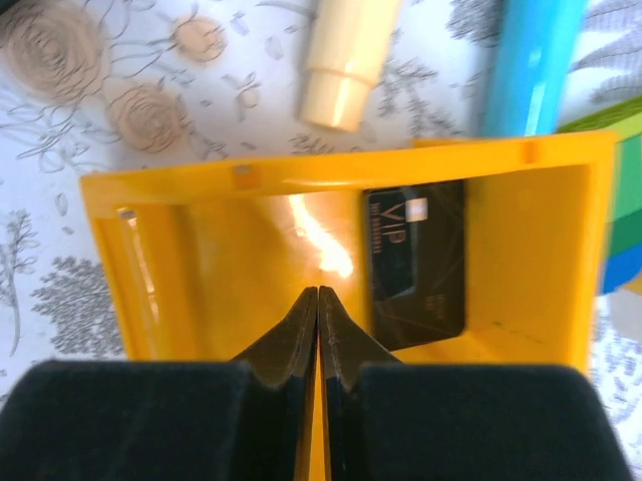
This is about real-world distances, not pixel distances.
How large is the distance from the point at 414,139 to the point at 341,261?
0.07m

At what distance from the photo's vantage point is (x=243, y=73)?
16.9 cm

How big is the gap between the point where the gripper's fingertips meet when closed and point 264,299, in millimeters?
53

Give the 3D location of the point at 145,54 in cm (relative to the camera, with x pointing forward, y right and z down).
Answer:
(15.8, -7.1, -7.7)

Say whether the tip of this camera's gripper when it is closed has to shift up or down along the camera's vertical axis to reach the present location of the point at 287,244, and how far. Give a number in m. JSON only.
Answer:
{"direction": "up", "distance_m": 0.020}

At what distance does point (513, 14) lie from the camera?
0.17 meters

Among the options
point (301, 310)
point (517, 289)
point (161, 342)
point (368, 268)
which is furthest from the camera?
point (368, 268)

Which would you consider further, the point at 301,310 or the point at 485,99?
the point at 485,99

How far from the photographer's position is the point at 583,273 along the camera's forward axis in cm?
14.0

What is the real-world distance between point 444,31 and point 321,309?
0.487ft

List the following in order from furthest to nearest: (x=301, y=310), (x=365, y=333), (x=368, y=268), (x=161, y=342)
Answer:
(x=368, y=268) → (x=161, y=342) → (x=301, y=310) → (x=365, y=333)

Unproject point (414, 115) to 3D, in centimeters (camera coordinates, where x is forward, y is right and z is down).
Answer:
(19.2, 4.6, -6.3)

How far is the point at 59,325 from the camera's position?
0.577ft

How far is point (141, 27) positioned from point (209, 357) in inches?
5.87

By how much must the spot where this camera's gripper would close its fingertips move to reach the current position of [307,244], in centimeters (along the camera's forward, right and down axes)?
(4.4, -0.5, -2.0)

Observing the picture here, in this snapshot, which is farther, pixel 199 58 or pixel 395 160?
pixel 199 58

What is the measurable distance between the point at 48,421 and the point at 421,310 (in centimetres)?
19.4

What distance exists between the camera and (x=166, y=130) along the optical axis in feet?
0.55

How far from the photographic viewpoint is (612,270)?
0.20 metres

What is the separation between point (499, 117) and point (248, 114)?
0.12 m

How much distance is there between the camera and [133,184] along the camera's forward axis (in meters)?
0.11

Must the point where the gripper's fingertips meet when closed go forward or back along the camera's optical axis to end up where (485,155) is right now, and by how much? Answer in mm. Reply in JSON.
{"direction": "back", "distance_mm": 30}

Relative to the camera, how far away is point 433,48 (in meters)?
0.19

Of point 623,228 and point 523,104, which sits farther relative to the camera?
point 623,228

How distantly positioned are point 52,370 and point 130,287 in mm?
115

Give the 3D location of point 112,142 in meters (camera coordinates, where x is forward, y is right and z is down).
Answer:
(0.163, -0.087, -0.043)

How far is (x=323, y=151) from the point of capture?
0.609 feet
